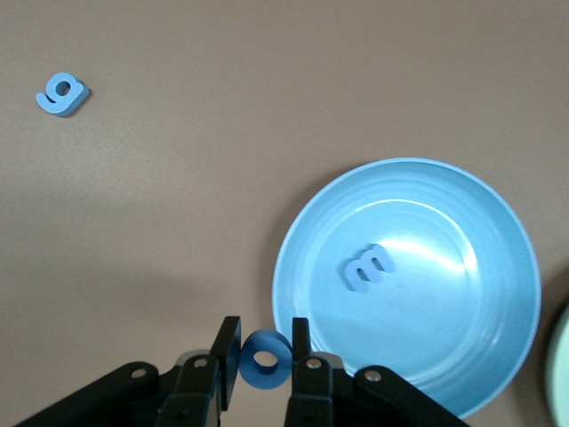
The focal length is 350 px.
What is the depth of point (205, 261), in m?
0.264
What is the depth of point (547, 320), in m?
0.277
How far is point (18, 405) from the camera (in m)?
0.256
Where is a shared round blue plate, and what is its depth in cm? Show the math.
Location: (407, 264)
Edges: (291, 227), (537, 322)
Apparent size = √((537 - 291)² + (322 - 227)²) = 264 px
Real size ≈ 19.2 cm
Distance = focal length · real size / apparent size = 350 · 19.2 / 264 = 25.5 cm
